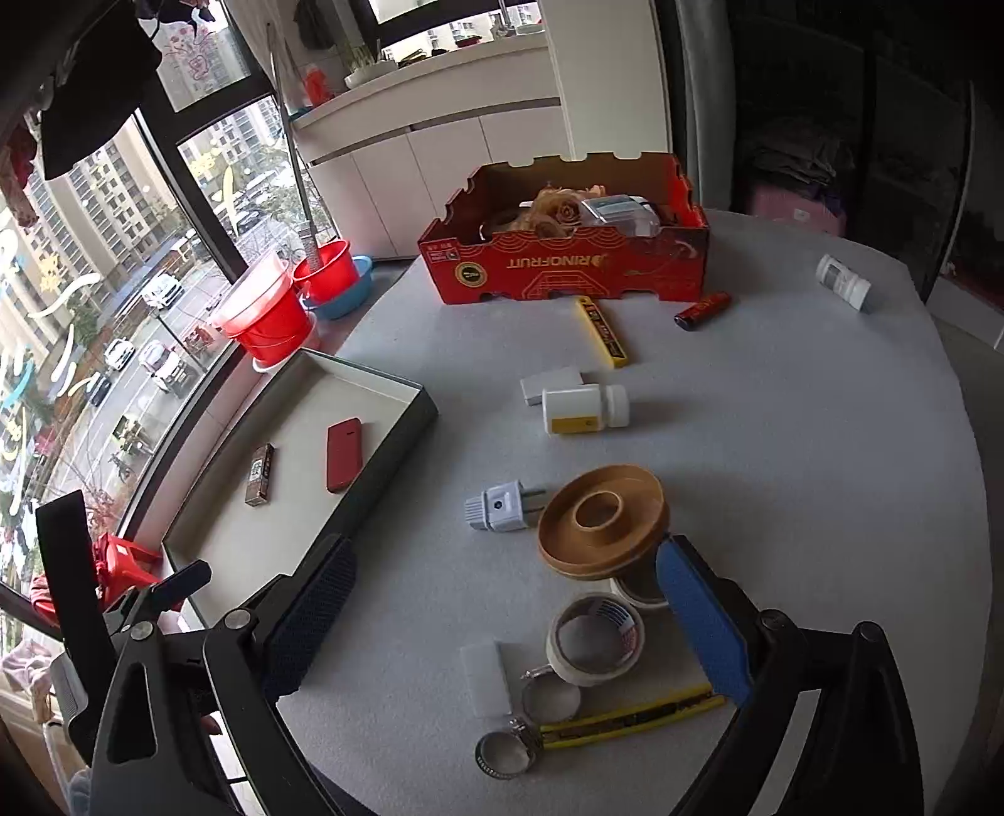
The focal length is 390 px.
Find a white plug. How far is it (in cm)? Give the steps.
Location: (500, 511)
Edges: (464, 514), (540, 501)
Size in the image = √((540 - 464)² + (514 - 501)²) = 77 px
Real size ≈ 5.4 cm
Depth = focal length × real size / size in the image = 390 × 5.4 / 77 = 27.4 cm
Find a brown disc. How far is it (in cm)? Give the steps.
Location: (608, 516)
Edges: (543, 557), (661, 486)
Size in the image = √((661 - 543)² + (557 - 486)²) = 138 px
Real size ≈ 8.0 cm
Depth = focal length × real size / size in the image = 390 × 8.0 / 138 = 22.6 cm
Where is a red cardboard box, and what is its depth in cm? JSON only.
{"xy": [597, 262], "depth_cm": 34.1}
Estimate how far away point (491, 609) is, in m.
0.236
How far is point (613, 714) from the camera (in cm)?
17.7
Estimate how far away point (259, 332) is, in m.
1.165
